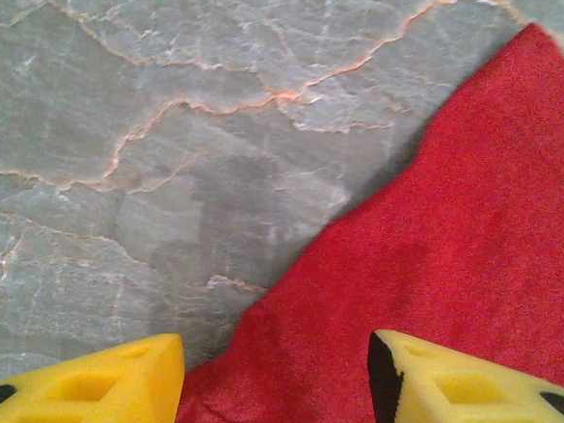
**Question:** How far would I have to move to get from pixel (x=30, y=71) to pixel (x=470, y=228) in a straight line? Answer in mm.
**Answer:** 158 millimeters

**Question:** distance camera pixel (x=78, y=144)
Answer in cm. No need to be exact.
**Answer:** 12 centimeters

